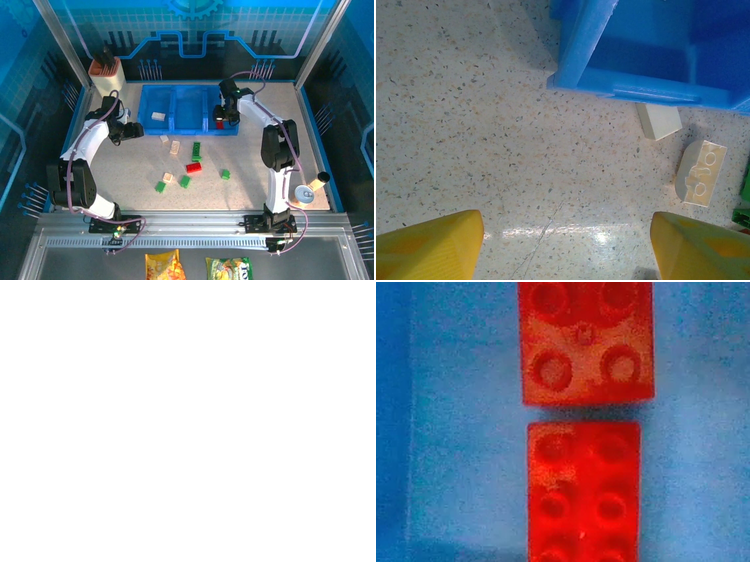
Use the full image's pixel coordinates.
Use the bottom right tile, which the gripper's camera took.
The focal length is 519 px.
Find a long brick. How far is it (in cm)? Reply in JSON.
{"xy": [585, 529], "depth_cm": 14.6}
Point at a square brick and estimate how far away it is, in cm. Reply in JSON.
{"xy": [588, 334], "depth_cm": 11.9}
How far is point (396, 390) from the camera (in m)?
0.158
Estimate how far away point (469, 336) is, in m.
0.164
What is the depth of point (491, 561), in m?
0.173
